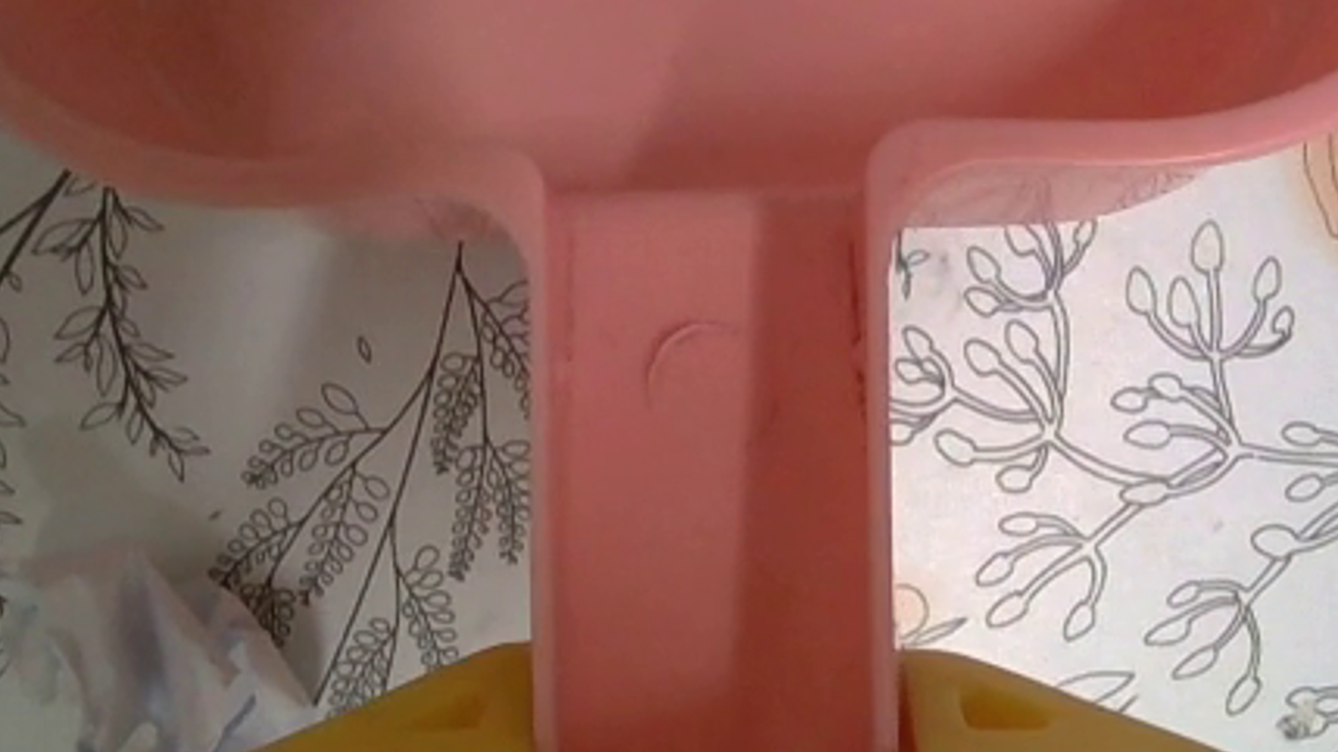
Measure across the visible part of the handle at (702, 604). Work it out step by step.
Real size ≈ 2.4 cm
Endpoints: (534, 606), (889, 602)
Apparent size = sqrt((889 - 534)^2 + (606 - 602)^2) = 355 px
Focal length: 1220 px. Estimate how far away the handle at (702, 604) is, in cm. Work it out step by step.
Depth = focal length * real size / apparent size = 1220 * 2.4 / 355 = 8.2 cm
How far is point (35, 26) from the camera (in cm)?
10.5
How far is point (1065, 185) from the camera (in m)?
0.096
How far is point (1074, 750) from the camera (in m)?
0.075
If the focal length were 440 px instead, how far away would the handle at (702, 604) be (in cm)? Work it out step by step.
Depth = focal length * real size / apparent size = 440 * 2.4 / 355 = 3.0 cm
